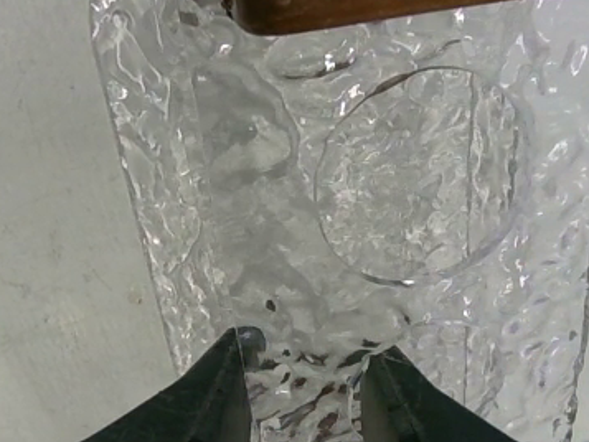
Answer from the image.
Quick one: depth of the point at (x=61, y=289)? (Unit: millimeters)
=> 192 mm.
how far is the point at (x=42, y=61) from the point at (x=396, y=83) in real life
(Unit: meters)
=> 0.095 m.
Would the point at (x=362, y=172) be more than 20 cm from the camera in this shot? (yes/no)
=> No.
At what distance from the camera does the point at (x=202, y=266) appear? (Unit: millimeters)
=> 198 mm.
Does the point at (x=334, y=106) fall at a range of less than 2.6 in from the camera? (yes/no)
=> No.
